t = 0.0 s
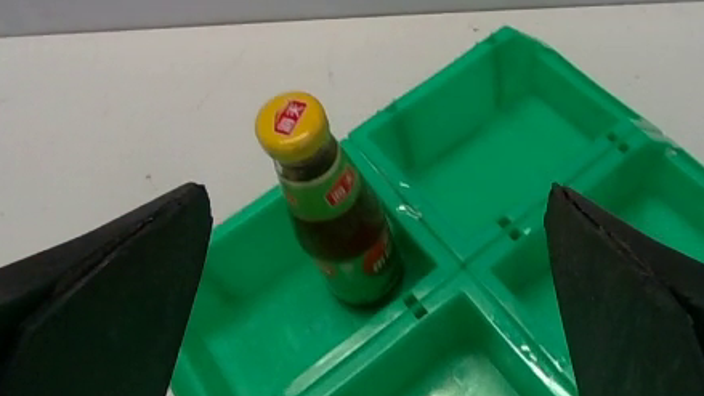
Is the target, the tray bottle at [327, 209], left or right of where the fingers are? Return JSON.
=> {"estimate": "left"}
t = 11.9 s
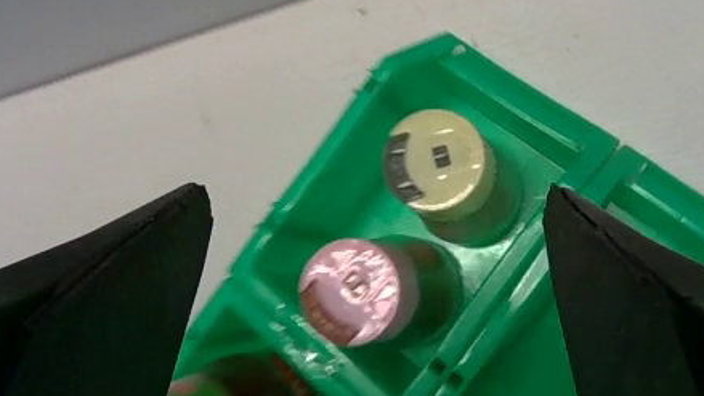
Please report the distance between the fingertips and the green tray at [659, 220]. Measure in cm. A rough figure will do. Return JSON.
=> {"estimate_cm": 23}
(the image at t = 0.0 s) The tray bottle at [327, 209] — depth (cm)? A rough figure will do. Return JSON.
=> {"estimate_cm": 32}
